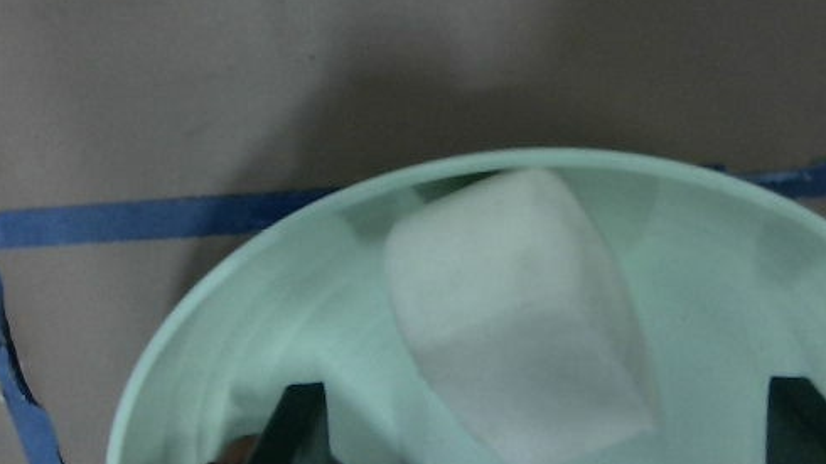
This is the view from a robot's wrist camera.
the white bun at (521, 334) width across: 5.0cm
